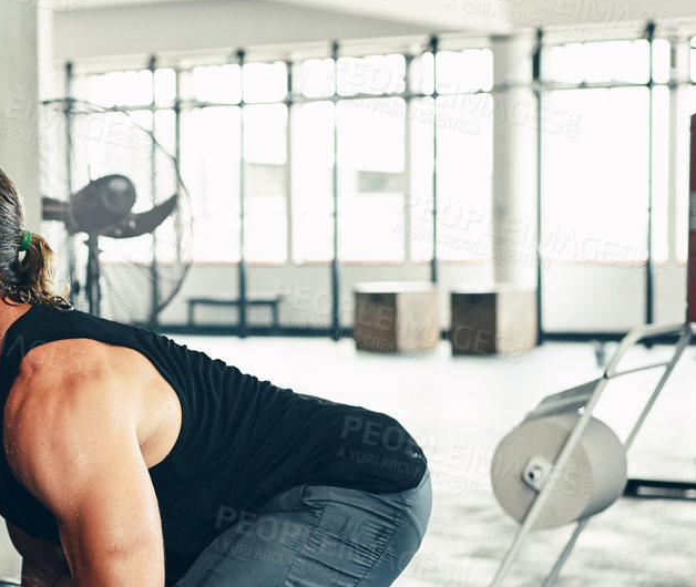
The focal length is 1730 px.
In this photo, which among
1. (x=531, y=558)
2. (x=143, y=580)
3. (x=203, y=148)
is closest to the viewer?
(x=143, y=580)

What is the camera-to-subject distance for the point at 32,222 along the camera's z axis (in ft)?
13.5

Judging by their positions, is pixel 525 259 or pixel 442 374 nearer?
pixel 442 374

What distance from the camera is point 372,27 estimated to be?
1670 cm

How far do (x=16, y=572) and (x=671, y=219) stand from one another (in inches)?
484

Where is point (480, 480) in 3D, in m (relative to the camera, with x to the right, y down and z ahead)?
(0.57, 0.80, 7.42)

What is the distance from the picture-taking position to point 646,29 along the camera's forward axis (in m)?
15.6

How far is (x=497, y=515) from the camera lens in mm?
6578

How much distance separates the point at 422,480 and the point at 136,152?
4.20 m

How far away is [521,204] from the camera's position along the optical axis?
51.7 ft

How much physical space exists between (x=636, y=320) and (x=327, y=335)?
3.12 m

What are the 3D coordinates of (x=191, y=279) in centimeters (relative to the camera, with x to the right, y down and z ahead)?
(-168, -15, 1858)

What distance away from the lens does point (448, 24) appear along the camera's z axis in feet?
51.1

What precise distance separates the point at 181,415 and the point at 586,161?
47.4 ft

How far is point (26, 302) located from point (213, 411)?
256mm

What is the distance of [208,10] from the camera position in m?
17.7

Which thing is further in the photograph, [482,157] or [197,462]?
[482,157]

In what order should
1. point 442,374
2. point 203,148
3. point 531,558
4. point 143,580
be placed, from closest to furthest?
1. point 143,580
2. point 531,558
3. point 442,374
4. point 203,148

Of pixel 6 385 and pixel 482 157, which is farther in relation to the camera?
pixel 482 157

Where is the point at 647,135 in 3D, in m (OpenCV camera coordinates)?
(2.69, -1.41, 15.82)

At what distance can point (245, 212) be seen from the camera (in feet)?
59.4

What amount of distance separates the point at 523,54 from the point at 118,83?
4.98m

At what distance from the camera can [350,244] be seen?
17797 mm
